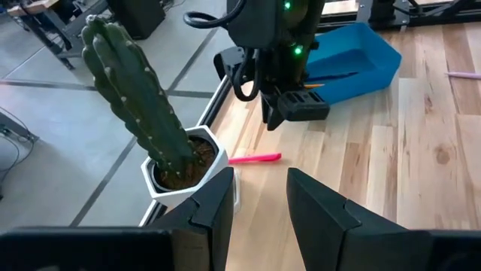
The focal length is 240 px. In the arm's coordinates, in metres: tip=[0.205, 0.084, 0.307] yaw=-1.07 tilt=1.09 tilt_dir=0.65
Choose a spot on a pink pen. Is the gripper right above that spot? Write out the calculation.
Pink pen: at (271, 157)
Going straight down, the gripper lands: below the image
Offset right in the image ~ -0.042 m
Offset up in the image ~ 0.242 m
Image right, in the arm's axes = (cos(yaw), sin(yaw)) = (cos(-1.07), sin(-1.07)) = (0.480, -0.877)
Image up, in the arm's axes = (-sin(yaw), cos(yaw)) = (0.877, 0.480)
Move = offset right * image right + offset up * image up = -0.042 * (0.480, -0.877) + 0.242 * (0.877, 0.480) = (0.192, 0.153) m
New position = tip + move = (0.205, 0.084) + (0.192, 0.153) = (0.397, 0.237) m
Length of the move = sqrt(0.192**2 + 0.153**2) = 0.246 m
Lined up (within 0.02 m)? 0.246 >= 0.02, so no
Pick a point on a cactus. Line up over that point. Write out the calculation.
Cactus: at (125, 80)
Going straight down, the gripper lands: below the image
Offset right in the image ~ -0.138 m
Offset up in the image ~ 0.150 m
Image right, in the arm's axes = (cos(yaw), sin(yaw)) = (cos(-1.07), sin(-1.07)) = (0.480, -0.877)
Image up, in the arm's axes = (-sin(yaw), cos(yaw)) = (0.877, 0.480)
Move = offset right * image right + offset up * image up = -0.138 * (0.480, -0.877) + 0.150 * (0.877, 0.480) = (0.065, 0.193) m
New position = tip + move = (0.205, 0.084) + (0.065, 0.193) = (0.270, 0.277) m
Length of the move = sqrt(0.065**2 + 0.193**2) = 0.204 m
Lined up already (within 0.02 m)? 0.204 >= 0.02, so no
